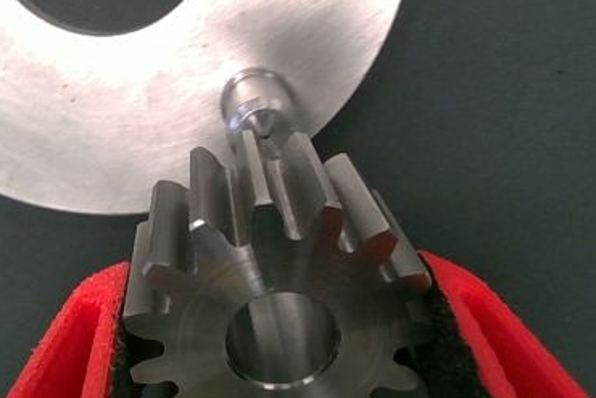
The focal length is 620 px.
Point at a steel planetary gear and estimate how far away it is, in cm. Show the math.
Position in the image: (277, 279)
Endpoints: (156, 383), (373, 192)
Span in the image = sqrt((373 - 156)^2 + (383 - 192)^2) = 289 px
Physical span: about 3.9 cm
Distance from the camera = focal length * physical span / span in the image = 620 * 3.9 / 289 = 8.4 cm
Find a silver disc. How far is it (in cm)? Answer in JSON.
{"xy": [58, 118], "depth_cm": 14.1}
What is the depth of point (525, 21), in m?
0.142
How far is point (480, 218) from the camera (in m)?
0.155
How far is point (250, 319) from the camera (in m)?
0.089
